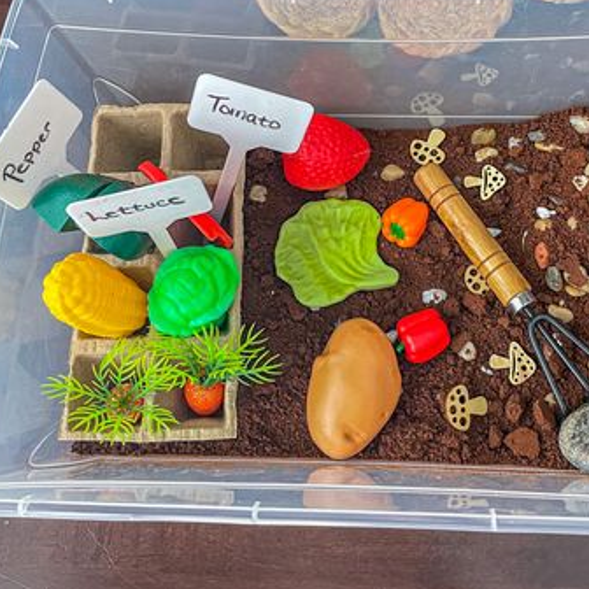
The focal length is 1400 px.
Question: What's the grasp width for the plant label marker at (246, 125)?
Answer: Maybe 7.0 centimeters.

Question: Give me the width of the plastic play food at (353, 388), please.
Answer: 5.4 centimeters

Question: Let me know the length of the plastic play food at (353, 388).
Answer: About 8.5 centimeters.

